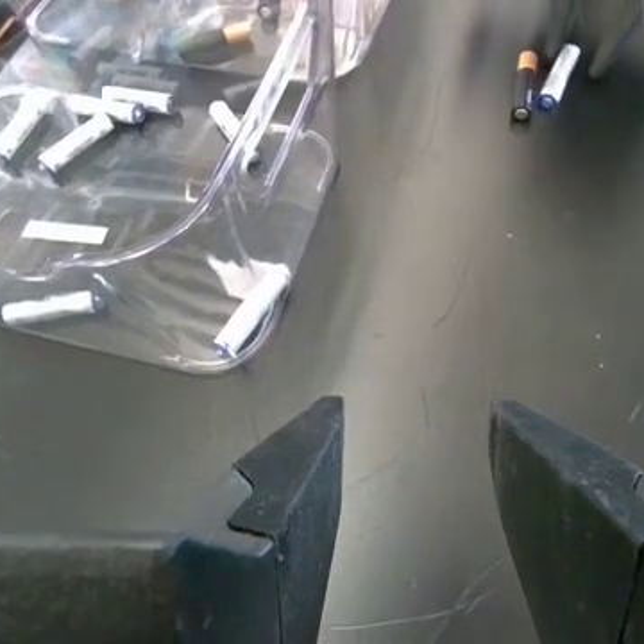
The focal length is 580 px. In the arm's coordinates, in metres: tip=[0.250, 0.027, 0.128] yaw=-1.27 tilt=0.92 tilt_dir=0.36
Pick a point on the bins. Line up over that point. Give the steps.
Bins: pixel (145, 197)
Where the gripper would land: (424, 562)
Gap right in the picture ≈ -0.136 m
Gap up in the picture ≈ 0.180 m
Picture right, in the arm's axes = (cos(yaw), sin(yaw)) = (cos(-1.27), sin(-1.27)) = (0.296, -0.955)
Picture up, in the arm's axes = (-sin(yaw), cos(yaw)) = (0.955, 0.296)
Move = gap right · picture right + gap up · picture up = -0.136 · (0.296, -0.955) + 0.180 · (0.955, 0.296) = (0.132, 0.183) m
Goal = tip + move = (0.250, 0.027) + (0.132, 0.183) = (0.382, 0.210) m
Length of the move = √(0.132² + 0.183²) = 0.226 m
Lined up already (within 0.02 m)? 0.226 ≥ 0.02, so no
